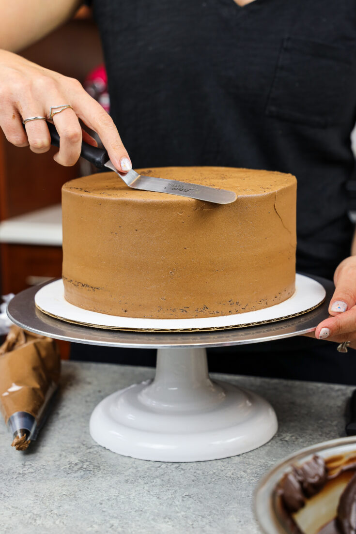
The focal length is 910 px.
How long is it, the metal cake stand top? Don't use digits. ten inches
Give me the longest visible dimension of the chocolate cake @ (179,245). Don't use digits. eight inches
